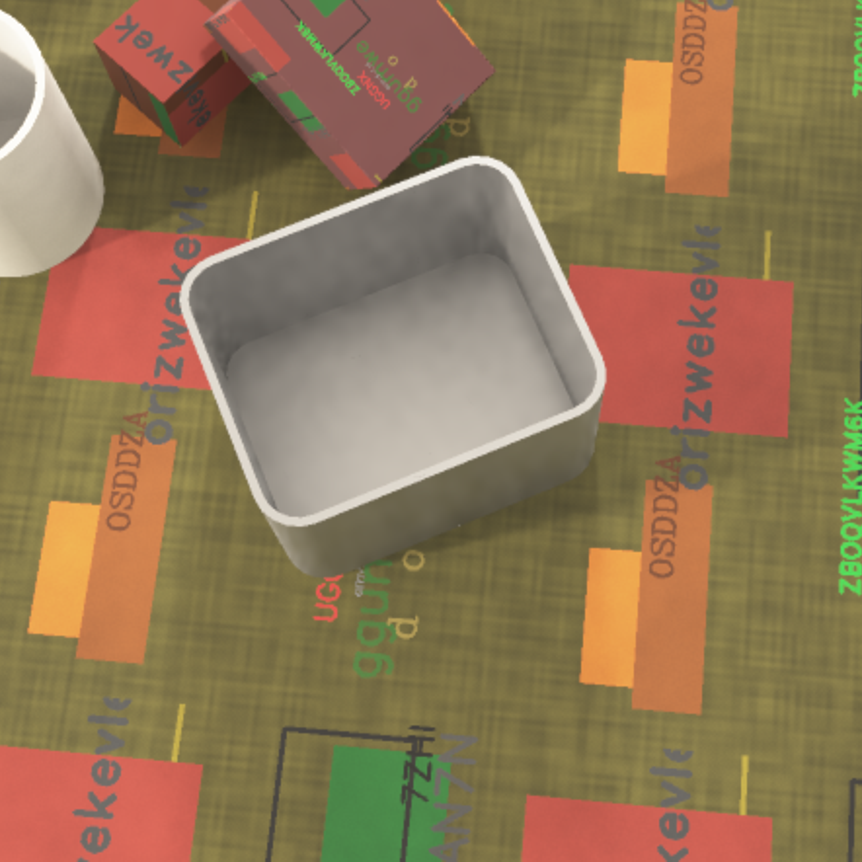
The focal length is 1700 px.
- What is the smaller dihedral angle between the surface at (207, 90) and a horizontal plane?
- 90°
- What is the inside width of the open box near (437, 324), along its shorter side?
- 9.5 cm
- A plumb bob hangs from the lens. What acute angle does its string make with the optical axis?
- 17°
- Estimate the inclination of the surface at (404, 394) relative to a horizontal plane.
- 0°
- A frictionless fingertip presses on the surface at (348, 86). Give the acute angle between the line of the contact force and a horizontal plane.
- 58°
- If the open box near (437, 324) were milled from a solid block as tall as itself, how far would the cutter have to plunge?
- 8.1 cm
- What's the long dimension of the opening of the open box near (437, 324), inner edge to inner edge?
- 11.8 cm
